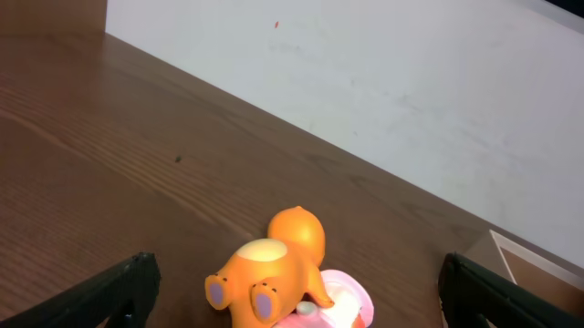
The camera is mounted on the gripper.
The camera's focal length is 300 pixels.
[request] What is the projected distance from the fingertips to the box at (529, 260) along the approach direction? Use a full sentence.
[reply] The approach-axis offset between the TCP and the box at (529, 260) is 17.3 centimetres.
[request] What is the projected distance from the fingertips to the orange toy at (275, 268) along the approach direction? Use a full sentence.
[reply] The approach-axis offset between the TCP and the orange toy at (275, 268) is 9.0 centimetres.
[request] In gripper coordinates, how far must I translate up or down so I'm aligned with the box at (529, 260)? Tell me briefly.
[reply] Go 16.4 centimetres down.
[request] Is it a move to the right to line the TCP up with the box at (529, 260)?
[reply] Yes
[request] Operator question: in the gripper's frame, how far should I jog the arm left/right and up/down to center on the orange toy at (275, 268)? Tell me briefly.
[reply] Shift 1.4 centimetres to the left and 9.1 centimetres down.
